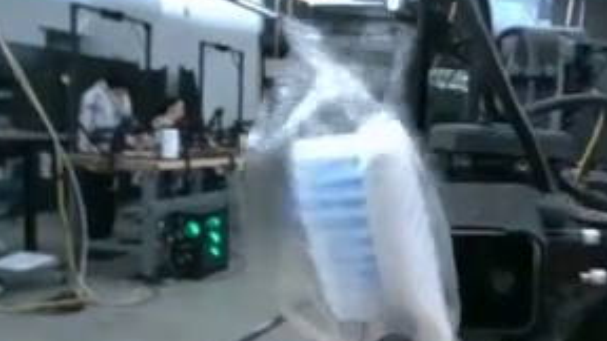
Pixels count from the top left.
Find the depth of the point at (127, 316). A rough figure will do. 394 cm
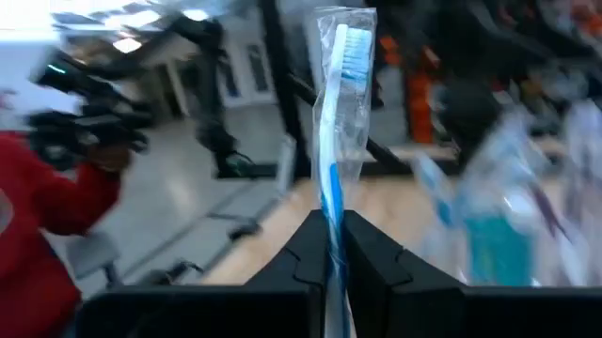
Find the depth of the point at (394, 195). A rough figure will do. 56 cm
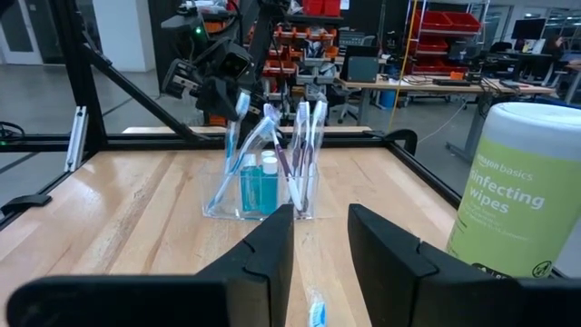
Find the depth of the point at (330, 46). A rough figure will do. 223 cm
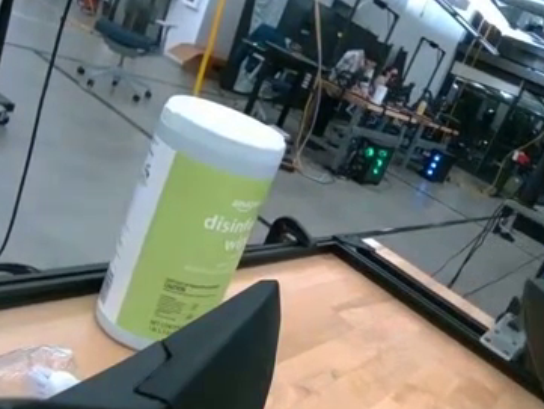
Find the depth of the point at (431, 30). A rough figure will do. 527 cm
